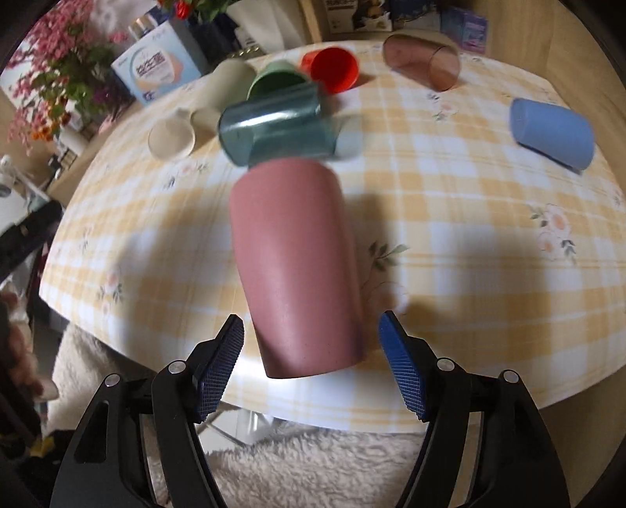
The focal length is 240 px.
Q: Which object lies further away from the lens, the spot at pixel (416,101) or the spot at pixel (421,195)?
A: The spot at pixel (416,101).
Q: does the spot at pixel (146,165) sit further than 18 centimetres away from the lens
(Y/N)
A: Y.
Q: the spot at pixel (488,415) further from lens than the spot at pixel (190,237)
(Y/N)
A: N.
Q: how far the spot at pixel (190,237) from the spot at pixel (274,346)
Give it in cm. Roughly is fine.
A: 15 centimetres.
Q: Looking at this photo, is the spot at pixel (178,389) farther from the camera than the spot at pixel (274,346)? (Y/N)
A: N.
